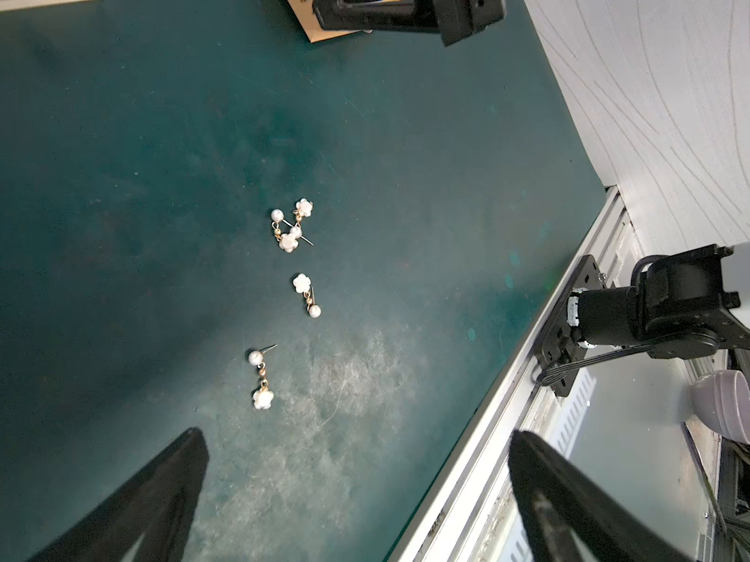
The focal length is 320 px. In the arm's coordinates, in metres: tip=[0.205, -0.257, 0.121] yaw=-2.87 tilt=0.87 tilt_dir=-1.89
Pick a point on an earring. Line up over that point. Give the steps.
Earring: at (303, 282)
Where the gripper would land: (259, 401)
Offset right in the picture ~ 0.025 m
Offset up in the picture ~ 0.070 m
Picture right, in the arm's axes = (cos(yaw), sin(yaw)) = (cos(-2.87), sin(-2.87)) = (-0.963, -0.268)
Picture up, in the arm's axes = (-sin(yaw), cos(yaw)) = (0.268, -0.963)
Move = offset right * picture right + offset up * picture up = 0.025 * (-0.963, -0.268) + 0.070 * (0.268, -0.963) = (-0.005, -0.074) m
New position = tip + move = (0.205, -0.257) + (-0.005, -0.074) = (0.200, -0.331) m
Distance to move = sqrt((-0.005)**2 + (-0.074)**2) = 0.074 m
Lined up to begin with (within 0.02 m)? 0.074 >= 0.02, so no
